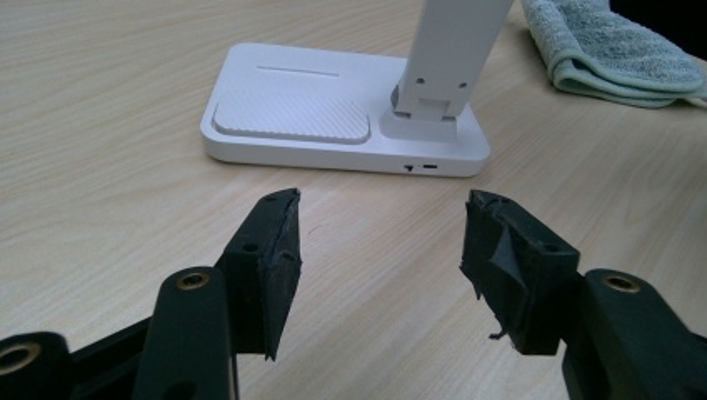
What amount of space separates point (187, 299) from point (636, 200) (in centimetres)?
27.3

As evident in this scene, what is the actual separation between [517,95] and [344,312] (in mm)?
240

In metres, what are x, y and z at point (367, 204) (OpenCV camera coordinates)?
(0.008, 0.002, 0.201)

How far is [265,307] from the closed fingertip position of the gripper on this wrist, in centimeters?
5.0

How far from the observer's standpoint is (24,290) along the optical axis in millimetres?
147

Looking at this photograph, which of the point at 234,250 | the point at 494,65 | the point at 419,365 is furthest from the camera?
the point at 494,65

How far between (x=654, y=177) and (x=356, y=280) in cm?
23.3

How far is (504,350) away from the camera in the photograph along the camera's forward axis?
6.16 inches

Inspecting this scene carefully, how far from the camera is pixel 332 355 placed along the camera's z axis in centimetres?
14.6

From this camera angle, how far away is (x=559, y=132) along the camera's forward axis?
27.2 cm

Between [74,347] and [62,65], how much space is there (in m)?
0.207

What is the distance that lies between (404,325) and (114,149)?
0.601 feet

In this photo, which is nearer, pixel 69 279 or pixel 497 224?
pixel 497 224

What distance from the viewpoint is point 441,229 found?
19.6 centimetres

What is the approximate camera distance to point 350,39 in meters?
0.324

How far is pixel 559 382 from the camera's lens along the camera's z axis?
5.93 inches

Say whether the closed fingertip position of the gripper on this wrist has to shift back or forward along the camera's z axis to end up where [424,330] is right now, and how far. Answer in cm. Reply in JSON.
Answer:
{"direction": "forward", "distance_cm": 4.4}

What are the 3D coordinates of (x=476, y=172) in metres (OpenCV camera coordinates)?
(0.075, -0.017, 0.222)

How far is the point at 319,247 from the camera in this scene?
0.585 feet

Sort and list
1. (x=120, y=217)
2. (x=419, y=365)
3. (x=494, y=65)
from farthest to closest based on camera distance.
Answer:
1. (x=494, y=65)
2. (x=120, y=217)
3. (x=419, y=365)

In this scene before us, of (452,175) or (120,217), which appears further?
(452,175)

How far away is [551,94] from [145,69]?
0.321 meters

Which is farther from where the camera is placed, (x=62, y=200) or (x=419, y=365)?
(x=62, y=200)

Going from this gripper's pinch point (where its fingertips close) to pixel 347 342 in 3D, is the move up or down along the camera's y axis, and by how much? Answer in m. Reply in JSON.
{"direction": "down", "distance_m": 0.052}

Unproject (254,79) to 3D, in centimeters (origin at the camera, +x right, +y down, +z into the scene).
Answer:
(-6.4, -7.9, 23.4)

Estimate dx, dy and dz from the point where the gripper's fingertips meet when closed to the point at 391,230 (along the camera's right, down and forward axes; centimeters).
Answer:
(1.0, 0.9, 7.8)

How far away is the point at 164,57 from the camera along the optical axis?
0.876 ft
